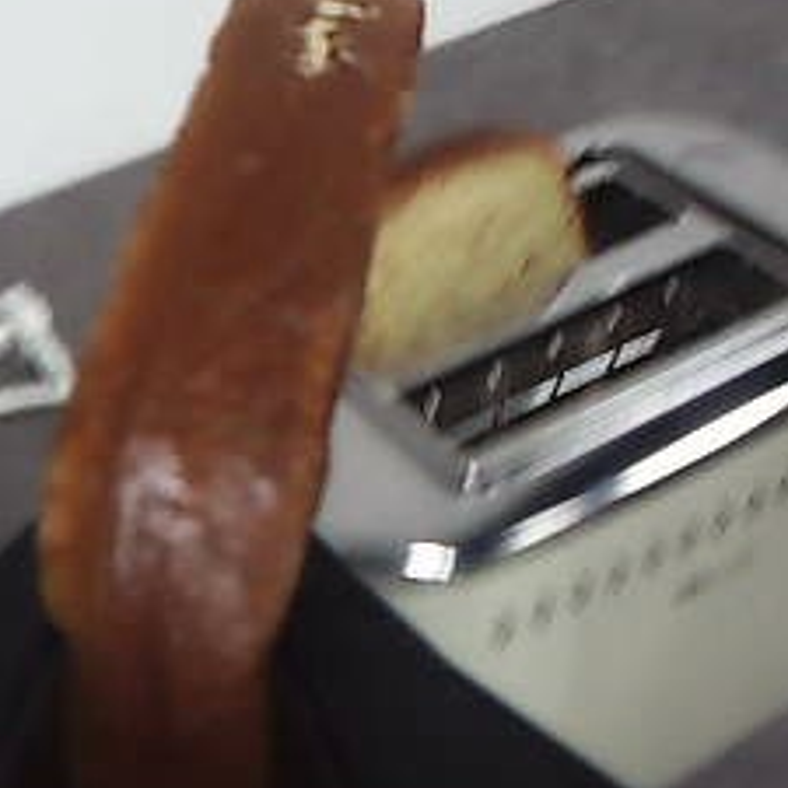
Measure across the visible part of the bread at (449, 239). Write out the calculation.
Physical size: about 6.2 cm
Opposite edges: (412, 162), (492, 329)
Apparent size = sqrt((492 - 412)^2 + (329 - 162)^2) = 185 px
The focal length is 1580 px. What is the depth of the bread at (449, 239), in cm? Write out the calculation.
Depth = focal length * physical size / apparent size = 1580 * 6.2 / 185 = 53.0 cm
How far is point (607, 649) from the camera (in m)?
0.482
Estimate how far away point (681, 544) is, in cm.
47.2
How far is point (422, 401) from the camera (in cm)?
48.5
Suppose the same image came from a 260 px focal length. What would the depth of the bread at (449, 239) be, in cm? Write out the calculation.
Depth = focal length * physical size / apparent size = 260 * 6.2 / 185 = 8.7 cm
